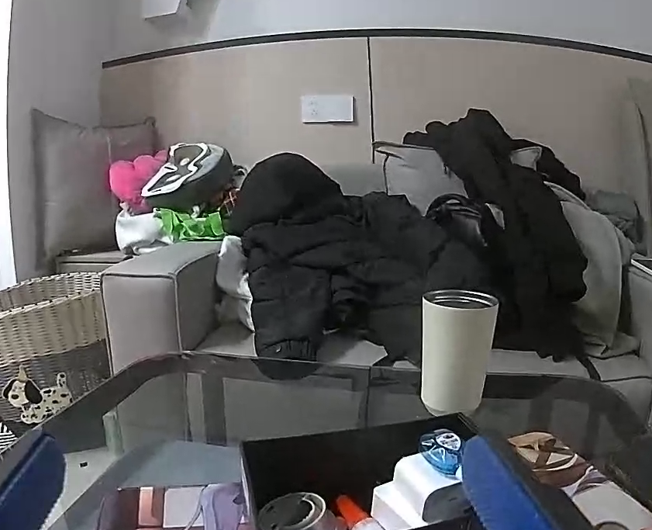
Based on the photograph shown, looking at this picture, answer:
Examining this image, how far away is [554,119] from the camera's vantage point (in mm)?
1412

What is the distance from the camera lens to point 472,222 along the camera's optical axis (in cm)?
98.2

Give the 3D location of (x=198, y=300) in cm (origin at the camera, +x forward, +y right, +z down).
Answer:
(100.6, -27.5, 7.7)

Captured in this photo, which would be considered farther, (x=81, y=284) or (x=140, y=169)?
(x=140, y=169)

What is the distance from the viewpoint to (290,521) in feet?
0.957

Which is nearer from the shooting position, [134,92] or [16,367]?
[16,367]

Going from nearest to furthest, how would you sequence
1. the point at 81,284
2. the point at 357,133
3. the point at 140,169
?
the point at 81,284, the point at 140,169, the point at 357,133

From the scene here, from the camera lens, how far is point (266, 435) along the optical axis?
0.471m

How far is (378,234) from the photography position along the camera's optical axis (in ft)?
3.784

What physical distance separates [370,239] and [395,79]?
0.657 metres

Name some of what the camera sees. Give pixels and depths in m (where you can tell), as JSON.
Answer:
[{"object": "metal tin", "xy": [297, 521], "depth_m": 0.290}, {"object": "white tumbler", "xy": [456, 350], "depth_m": 0.475}, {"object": "wicker basket", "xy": [36, 338], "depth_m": 0.991}, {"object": "white block", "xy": [415, 490], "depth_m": 0.270}, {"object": "orange-capped white bottle", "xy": [359, 518], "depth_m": 0.298}, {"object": "glass table", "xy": [191, 393]}]

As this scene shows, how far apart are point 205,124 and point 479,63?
972 mm

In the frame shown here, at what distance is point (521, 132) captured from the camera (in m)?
1.436

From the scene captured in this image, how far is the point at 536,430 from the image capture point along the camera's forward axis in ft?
1.520

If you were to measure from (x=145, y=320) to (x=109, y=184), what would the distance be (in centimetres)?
66.3

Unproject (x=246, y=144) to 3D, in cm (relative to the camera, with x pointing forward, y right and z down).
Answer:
(158.9, -26.4, -41.5)

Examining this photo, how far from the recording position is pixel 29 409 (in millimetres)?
1001

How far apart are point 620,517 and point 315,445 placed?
0.268 meters
